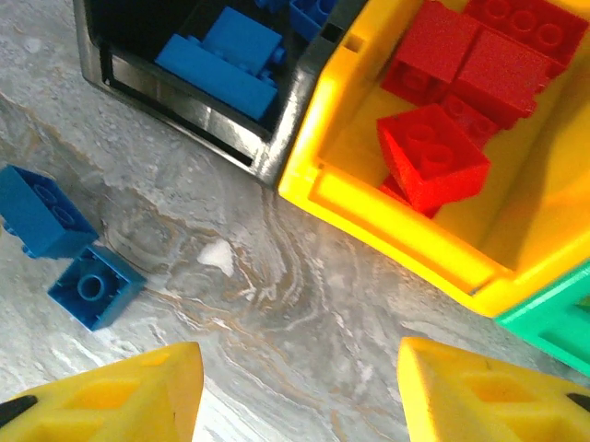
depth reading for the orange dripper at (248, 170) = No orange dripper in this image
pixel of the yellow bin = (387, 217)
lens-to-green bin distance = 152mm
